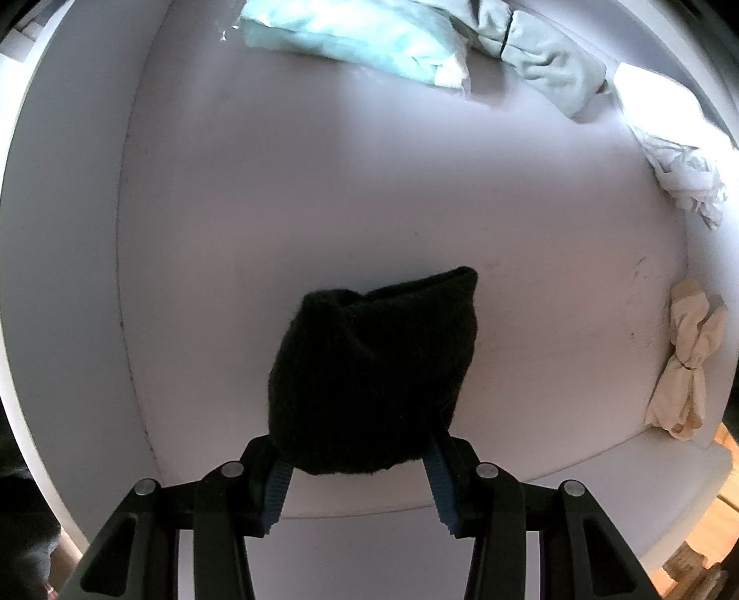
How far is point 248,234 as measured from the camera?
13.6 centimetres

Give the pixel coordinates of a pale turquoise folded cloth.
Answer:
[361,35]

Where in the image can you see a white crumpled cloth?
(682,177)

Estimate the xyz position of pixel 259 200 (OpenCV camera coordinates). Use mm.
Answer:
(-53, -49, 136)

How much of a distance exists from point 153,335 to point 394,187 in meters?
0.147

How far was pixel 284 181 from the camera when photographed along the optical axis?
13.7cm

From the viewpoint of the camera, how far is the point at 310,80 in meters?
0.131

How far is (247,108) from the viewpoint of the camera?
0.421ft

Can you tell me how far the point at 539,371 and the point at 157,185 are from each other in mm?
247

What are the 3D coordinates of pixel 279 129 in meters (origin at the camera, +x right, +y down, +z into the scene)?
(-0.044, -0.088, 0.133)

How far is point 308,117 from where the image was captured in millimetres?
134

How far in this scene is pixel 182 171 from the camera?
0.127 m

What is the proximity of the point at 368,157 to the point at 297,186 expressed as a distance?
0.125ft

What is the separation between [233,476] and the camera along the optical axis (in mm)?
66

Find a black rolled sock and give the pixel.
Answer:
(371, 372)

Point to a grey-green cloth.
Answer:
(544, 70)

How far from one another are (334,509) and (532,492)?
0.527 feet

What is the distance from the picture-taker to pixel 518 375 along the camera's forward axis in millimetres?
165
